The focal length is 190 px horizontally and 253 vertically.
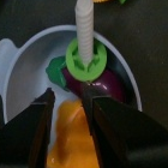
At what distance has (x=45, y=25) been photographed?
196 millimetres

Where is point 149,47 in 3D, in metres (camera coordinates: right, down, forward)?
(0.064, -0.027, 0.192)

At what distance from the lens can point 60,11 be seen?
19.1 centimetres

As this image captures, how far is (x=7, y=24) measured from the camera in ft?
0.658

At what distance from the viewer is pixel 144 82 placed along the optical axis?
20.1 cm

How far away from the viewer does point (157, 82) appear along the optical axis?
19.9 cm

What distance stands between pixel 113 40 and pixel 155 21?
0.136ft

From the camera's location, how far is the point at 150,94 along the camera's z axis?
0.665ft

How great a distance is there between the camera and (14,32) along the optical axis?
0.662 feet

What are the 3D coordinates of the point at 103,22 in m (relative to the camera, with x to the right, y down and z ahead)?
(0.020, -0.047, 0.190)

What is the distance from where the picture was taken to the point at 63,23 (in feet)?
0.635

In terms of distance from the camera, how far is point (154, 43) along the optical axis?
0.191m

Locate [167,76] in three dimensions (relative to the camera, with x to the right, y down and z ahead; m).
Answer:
(0.083, -0.006, 0.196)
